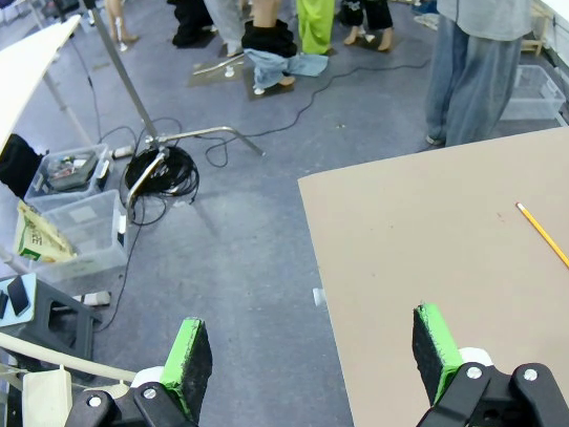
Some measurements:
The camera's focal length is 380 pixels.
Q1. Which of the two, the spot at pixel <187, 274> or the spot at pixel <290, 64>, is further from the camera?
(A) the spot at pixel <290, 64> (B) the spot at pixel <187, 274>
A1. (A) the spot at pixel <290, 64>

Q2. At what distance from the camera does the spot at pixel <543, 272> appear?
(A) 50 cm (B) 163 cm (C) 90 cm
A2. (A) 50 cm

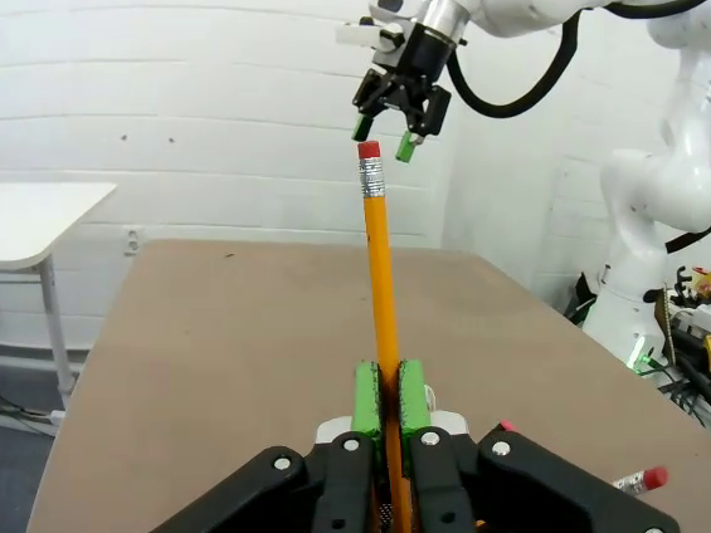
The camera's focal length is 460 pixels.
Q3. Which of the two, the spot at pixel <233, 235> or the spot at pixel <128, 23>, is further from the camera?
(A) the spot at pixel <128, 23> (B) the spot at pixel <233, 235>
A3. (B) the spot at pixel <233, 235>

Q4. At what distance from the camera does the spot at pixel <243, 498> appear?
(A) 29 cm (B) 19 cm (C) 9 cm (D) 13 cm
A4. (C) 9 cm

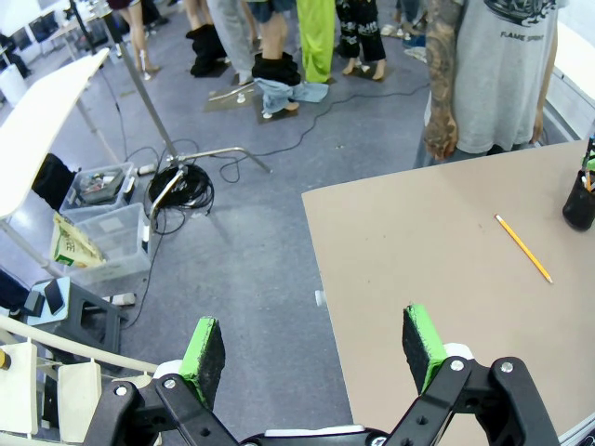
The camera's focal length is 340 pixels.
Q5. Which of the two, the spot at pixel <484, 402> or the spot at pixel <344, 409>, is further from the camera?
(A) the spot at pixel <484, 402> (B) the spot at pixel <344, 409>
A5. (B) the spot at pixel <344, 409>

Q6. At what distance from the camera does the spot at pixel <123, 249> appear?
(A) 177 cm (B) 302 cm
A6. (A) 177 cm

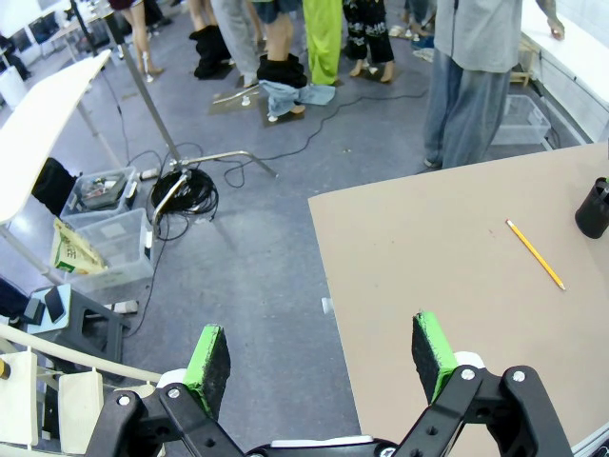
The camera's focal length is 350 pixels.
Q7. Which of the two, the spot at pixel <136, 364> or the spot at pixel <254, 219>, is further from the camera?
(A) the spot at pixel <136, 364> (B) the spot at pixel <254, 219>
A7. (B) the spot at pixel <254, 219>

Q8. At what distance from the camera does the spot at pixel <228, 226> appear?
(A) 340 cm (B) 642 cm (C) 1212 cm (D) 180 cm
A8. (D) 180 cm

